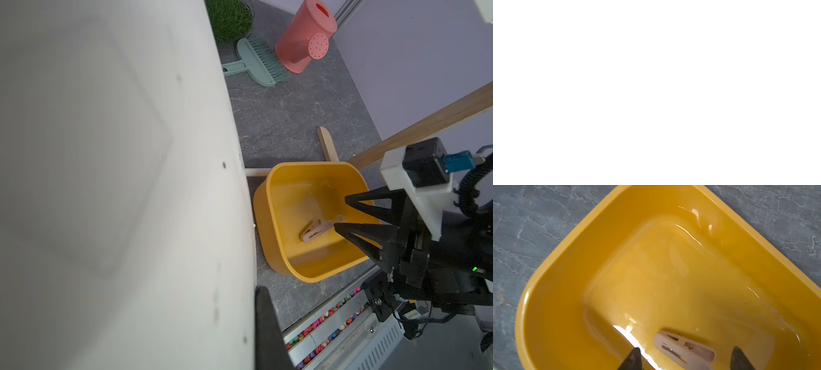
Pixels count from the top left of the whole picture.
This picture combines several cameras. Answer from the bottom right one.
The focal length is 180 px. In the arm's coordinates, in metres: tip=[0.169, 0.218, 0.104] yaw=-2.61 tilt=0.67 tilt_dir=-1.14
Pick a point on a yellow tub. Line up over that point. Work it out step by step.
Yellow tub: pixel (564, 271)
Spot straight below the gripper: (678, 328)
Error right in the picture ≈ -0.087 m
Error up in the picture ≈ 0.045 m
Picture right, in the arm's axes = (cos(yaw), sin(yaw)) = (cos(-2.61), sin(-2.61)) = (-0.862, -0.507)
Picture up, in the arm's axes = (-sin(yaw), cos(yaw)) = (0.507, -0.862)
Move = error right × picture right + error up × picture up = -0.087 × (-0.862, -0.507) + 0.045 × (0.507, -0.862) = (0.098, 0.005) m
New position = tip + move = (0.169, 0.218) + (0.098, 0.005) = (0.267, 0.223) m
Length of the move = √(0.098² + 0.005²) = 0.098 m
Already lined up (within 0.02 m)? 0.098 ≥ 0.02, so no
